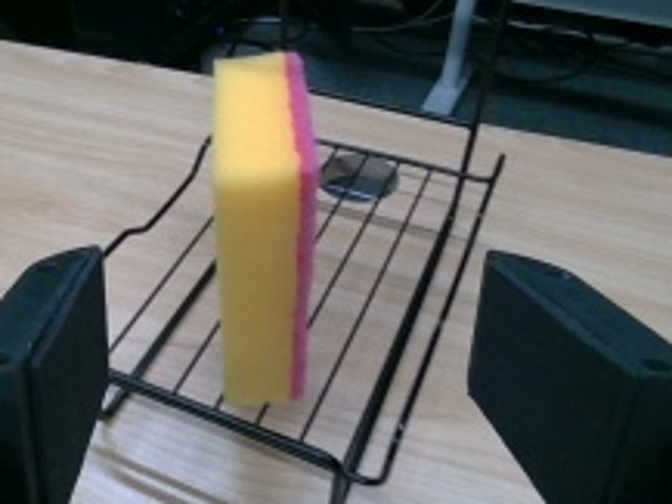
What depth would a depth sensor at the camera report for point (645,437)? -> 0.074 m
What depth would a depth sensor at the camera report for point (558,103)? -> 1.727 m
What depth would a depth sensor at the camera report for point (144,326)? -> 0.326 m
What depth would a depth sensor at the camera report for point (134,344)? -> 0.316 m
